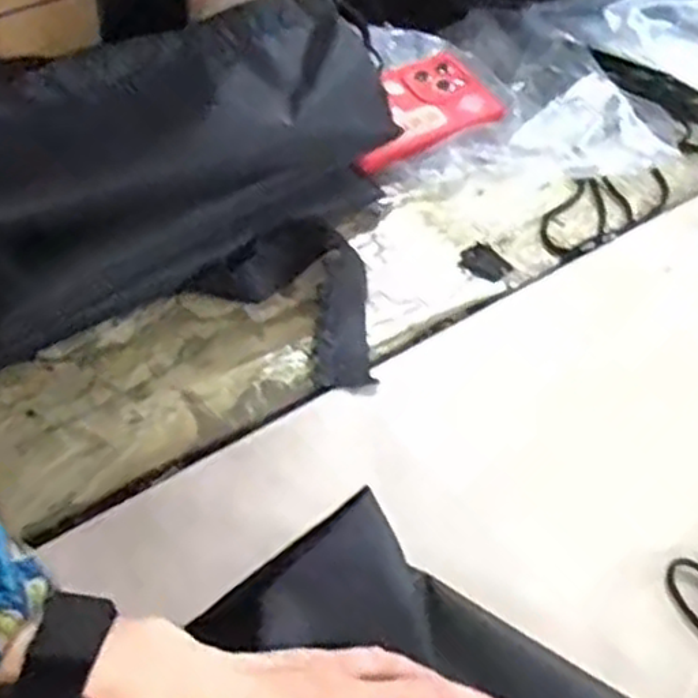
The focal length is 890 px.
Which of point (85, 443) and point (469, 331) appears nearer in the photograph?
point (85, 443)

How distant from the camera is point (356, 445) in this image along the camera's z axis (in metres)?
0.479

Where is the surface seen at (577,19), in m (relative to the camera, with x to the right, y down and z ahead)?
(0.173, -0.251, 0.674)

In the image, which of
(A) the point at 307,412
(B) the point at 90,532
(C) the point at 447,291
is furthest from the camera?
(C) the point at 447,291

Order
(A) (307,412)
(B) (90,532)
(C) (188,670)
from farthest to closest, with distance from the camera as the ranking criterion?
(A) (307,412) > (B) (90,532) > (C) (188,670)

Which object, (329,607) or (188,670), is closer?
(188,670)

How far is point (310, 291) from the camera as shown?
21.49 inches

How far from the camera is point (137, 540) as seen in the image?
438 mm

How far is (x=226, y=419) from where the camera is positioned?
0.489m

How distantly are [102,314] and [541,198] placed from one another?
0.997 feet

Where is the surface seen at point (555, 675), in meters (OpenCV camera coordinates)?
(0.090, 0.142, 0.405)

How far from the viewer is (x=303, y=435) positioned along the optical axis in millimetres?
479

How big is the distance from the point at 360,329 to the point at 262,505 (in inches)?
4.90

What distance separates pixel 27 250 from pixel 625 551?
35.1 cm

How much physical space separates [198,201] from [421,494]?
214 millimetres

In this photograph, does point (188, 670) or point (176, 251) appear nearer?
point (188, 670)

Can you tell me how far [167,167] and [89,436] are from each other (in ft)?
0.530

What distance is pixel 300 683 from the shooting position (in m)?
0.346

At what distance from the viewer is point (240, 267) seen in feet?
1.779

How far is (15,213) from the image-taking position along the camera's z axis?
477mm

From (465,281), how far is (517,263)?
38 millimetres

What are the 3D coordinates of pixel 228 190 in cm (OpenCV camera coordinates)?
(-7.3, -9.6, 52.9)

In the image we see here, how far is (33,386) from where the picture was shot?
0.490 meters
